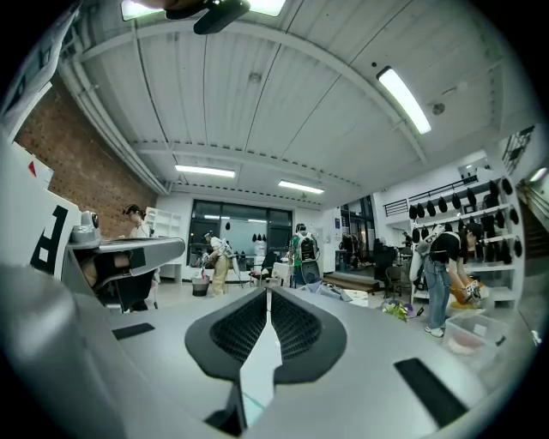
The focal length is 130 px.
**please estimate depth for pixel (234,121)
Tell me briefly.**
I'd say 165 centimetres.

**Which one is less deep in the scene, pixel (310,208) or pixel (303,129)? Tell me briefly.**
Pixel (303,129) is closer to the camera.

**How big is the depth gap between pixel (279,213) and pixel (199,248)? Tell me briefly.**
Pixel (279,213) is farther by 101 centimetres.

